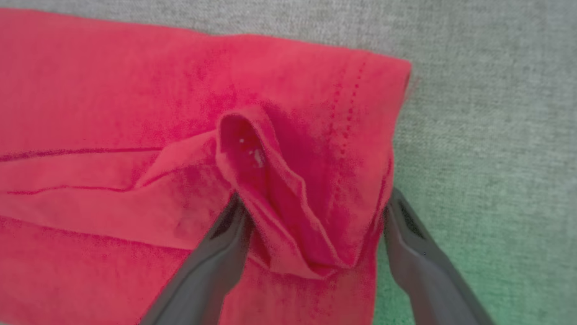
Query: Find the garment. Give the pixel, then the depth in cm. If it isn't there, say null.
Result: 68,94, 12.1 cm
